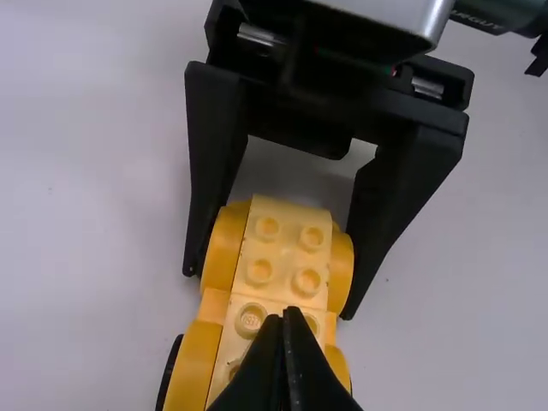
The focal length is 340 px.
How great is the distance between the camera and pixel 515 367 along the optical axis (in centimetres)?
15.1

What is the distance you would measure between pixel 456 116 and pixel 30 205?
0.17 metres

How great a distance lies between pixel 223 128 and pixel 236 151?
2.0 centimetres

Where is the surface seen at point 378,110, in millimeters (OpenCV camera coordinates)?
(33, -33, 113)

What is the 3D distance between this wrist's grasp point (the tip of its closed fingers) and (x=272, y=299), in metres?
0.01

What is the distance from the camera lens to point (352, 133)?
143mm

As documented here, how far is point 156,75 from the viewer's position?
0.20m

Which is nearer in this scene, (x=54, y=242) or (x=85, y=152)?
(x=54, y=242)

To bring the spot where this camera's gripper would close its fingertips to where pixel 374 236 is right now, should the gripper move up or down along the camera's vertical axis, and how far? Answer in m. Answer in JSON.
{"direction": "up", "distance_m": 0.024}

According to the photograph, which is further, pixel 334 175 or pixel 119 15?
pixel 119 15

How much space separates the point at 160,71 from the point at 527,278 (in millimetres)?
241

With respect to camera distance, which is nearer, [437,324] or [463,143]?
[463,143]

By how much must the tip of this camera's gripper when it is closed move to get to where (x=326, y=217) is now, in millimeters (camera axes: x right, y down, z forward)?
(16, -31, 31)

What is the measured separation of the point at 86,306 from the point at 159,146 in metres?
0.08

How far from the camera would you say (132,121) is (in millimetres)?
177

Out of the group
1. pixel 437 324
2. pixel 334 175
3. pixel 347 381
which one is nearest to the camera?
pixel 347 381

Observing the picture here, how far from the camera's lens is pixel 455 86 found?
0.12 meters

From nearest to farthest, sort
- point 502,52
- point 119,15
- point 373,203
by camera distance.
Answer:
point 373,203 < point 119,15 < point 502,52

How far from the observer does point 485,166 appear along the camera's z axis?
220mm

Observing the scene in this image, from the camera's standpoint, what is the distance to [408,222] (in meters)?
0.12

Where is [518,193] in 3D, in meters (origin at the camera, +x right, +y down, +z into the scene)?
(0.152, -0.010, 0.213)

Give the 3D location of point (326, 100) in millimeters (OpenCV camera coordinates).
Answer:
(15, -37, 114)

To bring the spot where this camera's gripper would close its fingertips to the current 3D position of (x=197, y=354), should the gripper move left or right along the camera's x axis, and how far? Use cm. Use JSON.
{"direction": "left", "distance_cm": 2.5}

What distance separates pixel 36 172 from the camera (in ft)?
0.50

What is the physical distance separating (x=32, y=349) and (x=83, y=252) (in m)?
0.04

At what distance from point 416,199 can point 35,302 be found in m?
0.14

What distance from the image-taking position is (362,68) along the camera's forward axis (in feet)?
0.37
